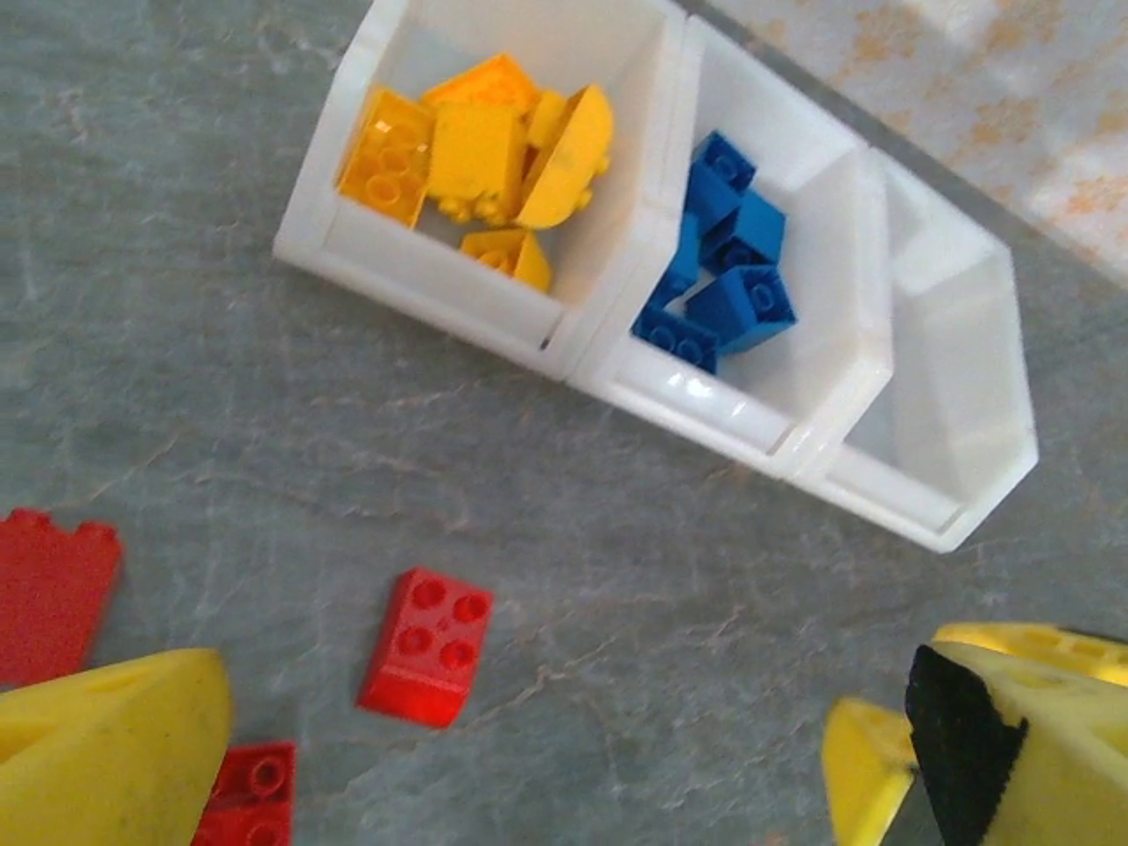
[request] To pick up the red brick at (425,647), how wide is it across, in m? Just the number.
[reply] 0.035
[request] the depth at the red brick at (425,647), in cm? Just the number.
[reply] 22.8
